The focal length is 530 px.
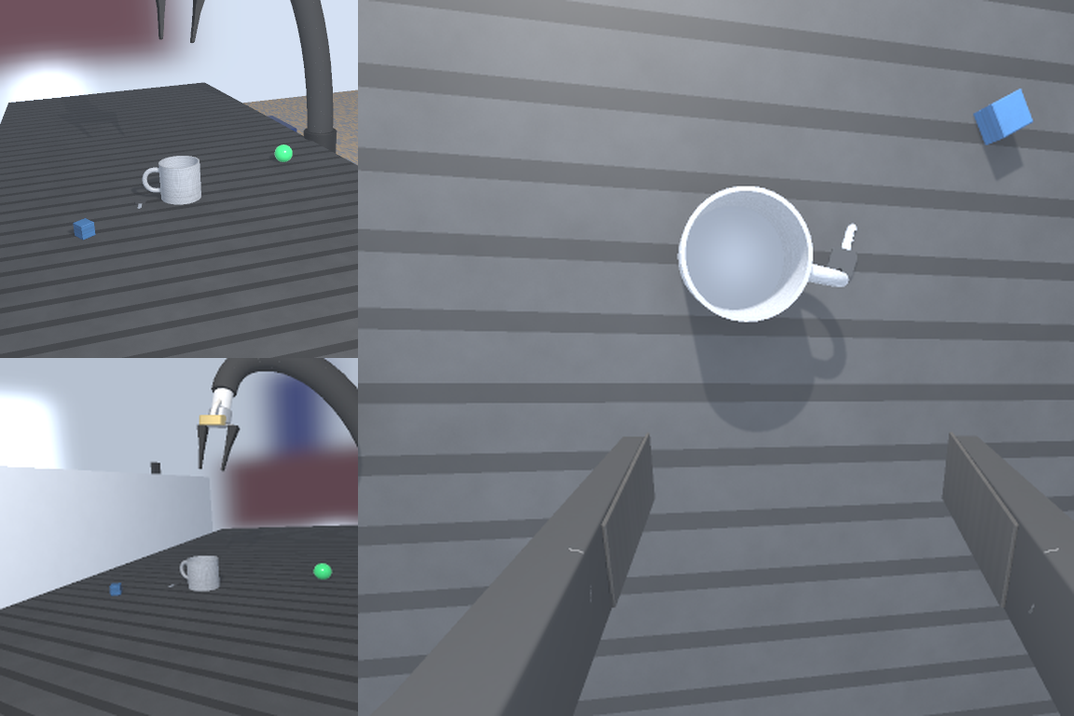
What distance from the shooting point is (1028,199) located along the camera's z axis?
429 mm

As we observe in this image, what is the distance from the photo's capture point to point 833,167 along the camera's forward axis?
411 mm

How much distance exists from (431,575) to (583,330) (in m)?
0.22

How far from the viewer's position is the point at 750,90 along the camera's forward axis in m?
0.40

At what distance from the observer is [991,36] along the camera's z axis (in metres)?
0.41

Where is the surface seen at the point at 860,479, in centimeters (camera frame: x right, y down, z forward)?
(12.6, 10.5, 45.3)

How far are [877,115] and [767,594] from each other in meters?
0.41

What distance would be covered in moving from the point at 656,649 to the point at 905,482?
0.26 meters

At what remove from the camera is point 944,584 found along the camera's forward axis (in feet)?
1.56

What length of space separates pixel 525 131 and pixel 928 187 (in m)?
0.31

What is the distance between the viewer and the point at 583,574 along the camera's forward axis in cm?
7.5

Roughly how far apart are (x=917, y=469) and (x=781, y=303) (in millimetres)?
215

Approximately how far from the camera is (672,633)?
459 millimetres

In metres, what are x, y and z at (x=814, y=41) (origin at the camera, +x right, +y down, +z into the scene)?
(0.075, -0.239, 0.396)

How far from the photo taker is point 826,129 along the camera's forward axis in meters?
0.41

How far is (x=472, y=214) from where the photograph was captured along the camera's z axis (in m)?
0.40

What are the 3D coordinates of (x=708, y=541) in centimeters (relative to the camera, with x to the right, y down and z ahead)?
(-0.5, 15.3, 44.9)
